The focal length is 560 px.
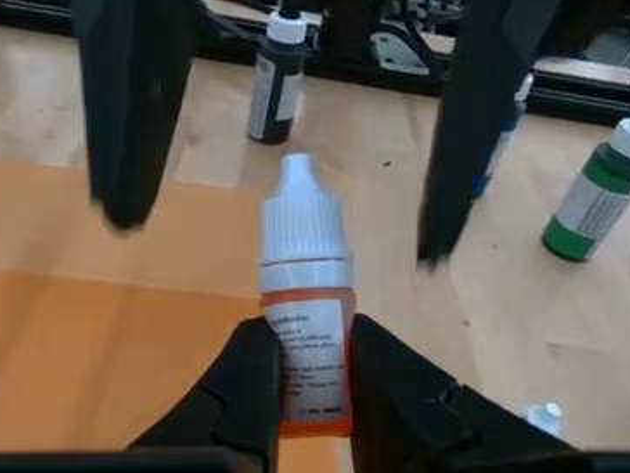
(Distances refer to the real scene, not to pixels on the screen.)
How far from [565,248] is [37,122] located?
38.4cm

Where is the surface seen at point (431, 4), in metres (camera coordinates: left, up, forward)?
(-0.396, 0.801, 1.982)

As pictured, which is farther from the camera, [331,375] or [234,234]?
[234,234]

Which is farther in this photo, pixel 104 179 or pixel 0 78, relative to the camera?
pixel 0 78

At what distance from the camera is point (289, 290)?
0.095m

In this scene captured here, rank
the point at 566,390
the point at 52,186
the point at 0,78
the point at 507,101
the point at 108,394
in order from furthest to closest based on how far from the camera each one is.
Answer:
1. the point at 0,78
2. the point at 566,390
3. the point at 52,186
4. the point at 108,394
5. the point at 507,101

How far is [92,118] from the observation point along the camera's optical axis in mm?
96

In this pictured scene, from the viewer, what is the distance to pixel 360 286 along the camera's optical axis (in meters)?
0.332

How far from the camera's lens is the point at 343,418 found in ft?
0.306

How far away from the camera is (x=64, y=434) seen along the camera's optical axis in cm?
22.1

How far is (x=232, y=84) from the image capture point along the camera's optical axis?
0.501 metres

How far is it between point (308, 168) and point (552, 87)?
575 mm

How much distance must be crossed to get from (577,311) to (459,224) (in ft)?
1.001

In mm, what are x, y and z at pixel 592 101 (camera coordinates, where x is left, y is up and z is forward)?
(-271, 133, 581)

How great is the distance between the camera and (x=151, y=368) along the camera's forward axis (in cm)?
25.6

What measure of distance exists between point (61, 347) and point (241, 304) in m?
0.095

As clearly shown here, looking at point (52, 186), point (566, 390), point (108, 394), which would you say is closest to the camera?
point (108, 394)

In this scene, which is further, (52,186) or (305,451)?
(52,186)

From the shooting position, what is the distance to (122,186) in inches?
3.75

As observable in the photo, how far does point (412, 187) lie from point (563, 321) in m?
0.139

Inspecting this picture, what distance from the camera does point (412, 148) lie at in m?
0.473

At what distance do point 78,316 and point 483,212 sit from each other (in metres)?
0.290

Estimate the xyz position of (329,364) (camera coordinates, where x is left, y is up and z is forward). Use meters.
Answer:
(-0.002, -0.021, 0.094)
